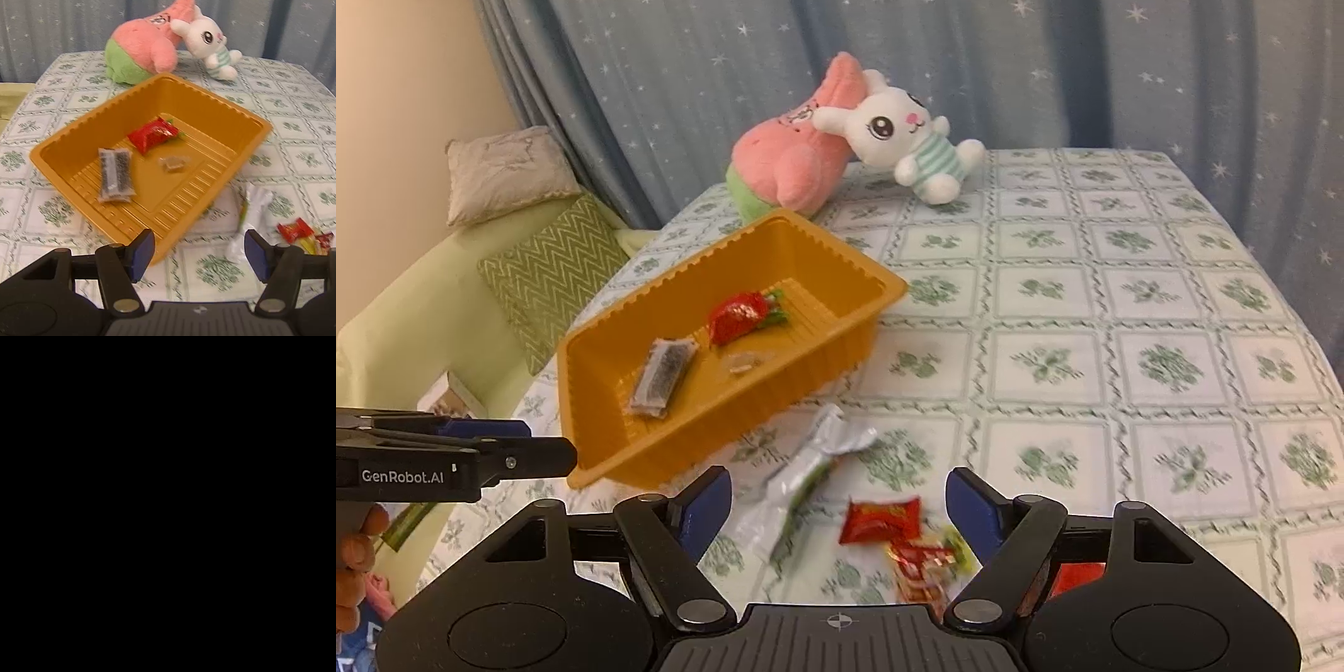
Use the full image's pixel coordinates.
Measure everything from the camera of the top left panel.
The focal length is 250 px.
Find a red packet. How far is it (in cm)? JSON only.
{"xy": [153, 136], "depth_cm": 36.1}
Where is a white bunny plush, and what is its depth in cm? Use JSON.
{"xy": [210, 46], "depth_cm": 48.6}
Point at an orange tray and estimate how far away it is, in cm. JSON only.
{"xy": [233, 112], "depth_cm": 37.3}
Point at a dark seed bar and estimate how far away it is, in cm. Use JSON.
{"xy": [115, 173], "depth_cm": 30.9}
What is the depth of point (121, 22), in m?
0.737
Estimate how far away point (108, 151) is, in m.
0.334
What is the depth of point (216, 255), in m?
0.280
